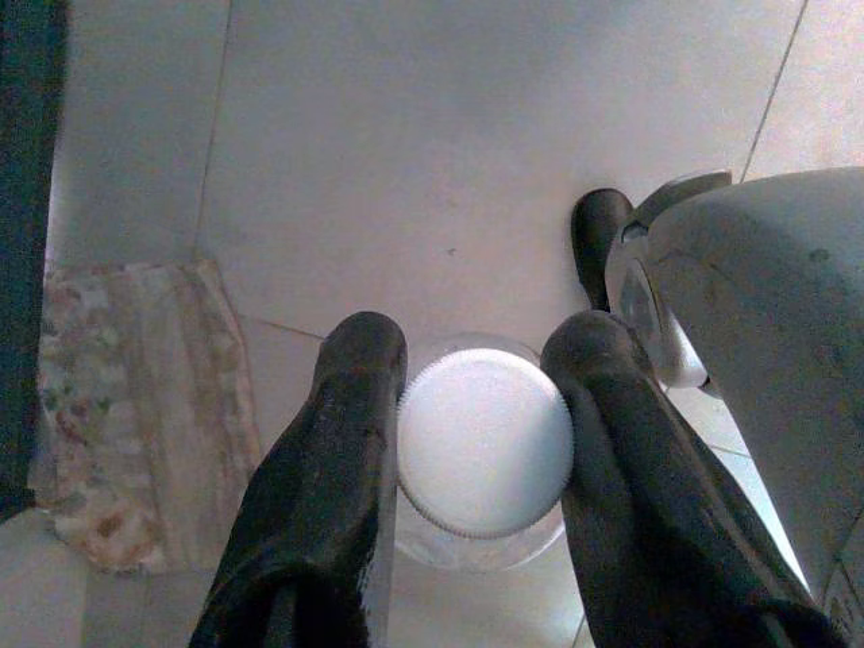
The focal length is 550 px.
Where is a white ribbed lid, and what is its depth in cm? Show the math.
Pixel: (485, 440)
Edges: (485, 348), (485, 539)
Size in pixels = 539 - 348 = 191 px
Physical size ≈ 2.8 cm
Distance = focal length · physical size / size in pixels = 550 · 2.8 / 191 = 8.1 cm
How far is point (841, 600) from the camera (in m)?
0.12
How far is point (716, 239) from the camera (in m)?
0.19
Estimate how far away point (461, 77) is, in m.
0.58
